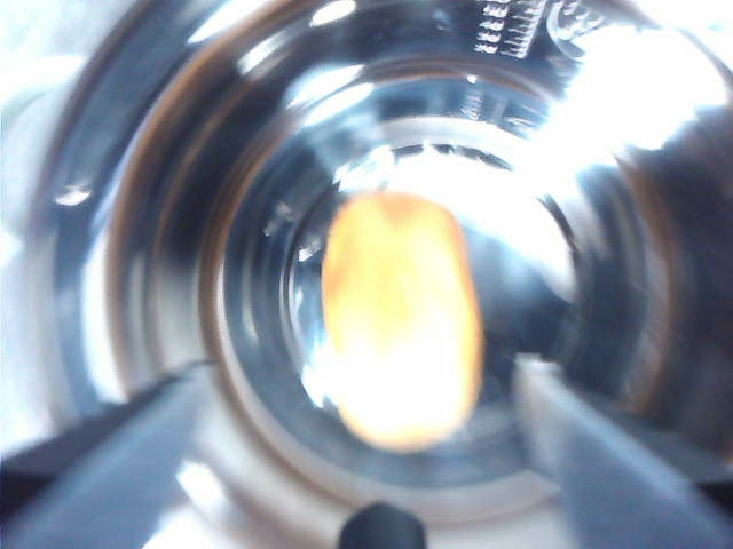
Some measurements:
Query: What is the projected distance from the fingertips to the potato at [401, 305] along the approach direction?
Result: 3.3 centimeters more.
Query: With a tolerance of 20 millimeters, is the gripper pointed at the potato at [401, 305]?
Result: yes
